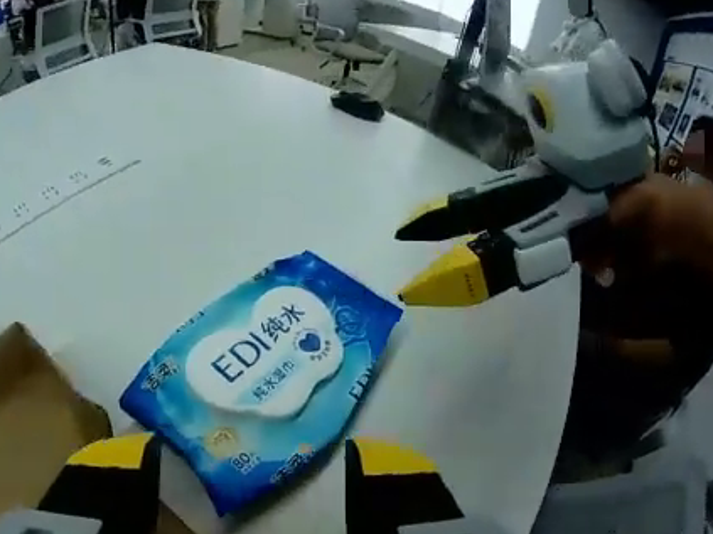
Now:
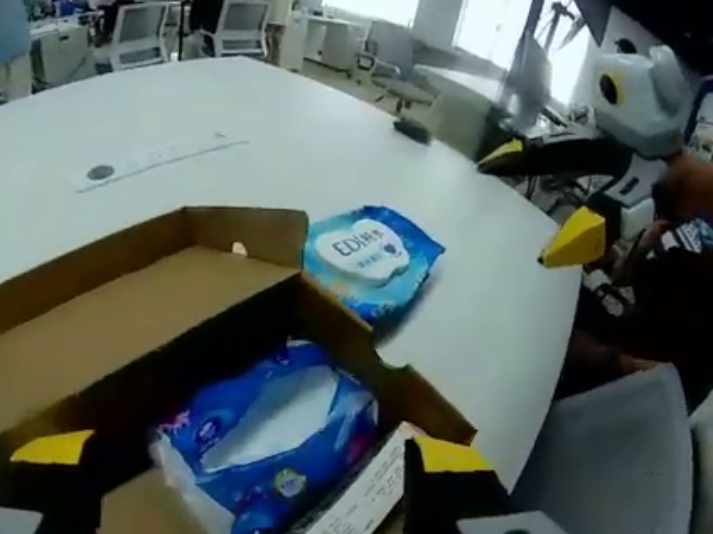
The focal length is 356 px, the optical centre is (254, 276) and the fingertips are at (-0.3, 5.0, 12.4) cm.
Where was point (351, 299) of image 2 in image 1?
[238, 460]
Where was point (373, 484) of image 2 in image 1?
out of view
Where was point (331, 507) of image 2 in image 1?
out of view
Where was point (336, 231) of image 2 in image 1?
[223, 329]
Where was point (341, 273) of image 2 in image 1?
[226, 414]
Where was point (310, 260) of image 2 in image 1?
[178, 397]
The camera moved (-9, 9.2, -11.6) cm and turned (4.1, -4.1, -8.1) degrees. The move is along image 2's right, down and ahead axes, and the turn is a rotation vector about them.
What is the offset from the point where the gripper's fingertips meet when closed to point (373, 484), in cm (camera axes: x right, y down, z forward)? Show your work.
Same point in image 1: out of view, so can't triangulate
Depth ≈ 16.0 cm
Right of the camera ≈ 6.4 cm
Down from the camera ≈ 11.2 cm
Offset = (right, down, depth) - fingertips = (6.4, 11.2, 16.0) - (-0.3, 5.0, 12.4) = (6.7, 6.2, 3.6) cm
Between the fingers? no
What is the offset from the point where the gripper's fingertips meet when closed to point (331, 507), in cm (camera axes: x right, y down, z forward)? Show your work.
Same point in image 1: out of view, so can't triangulate
Depth ≈ 15.1 cm
Right of the camera ≈ 3.9 cm
Down from the camera ≈ 11.8 cm
Offset = (right, down, depth) - fingertips = (3.9, 11.8, 15.1) - (-0.3, 5.0, 12.4) = (4.2, 6.8, 2.7) cm
Between the fingers? no
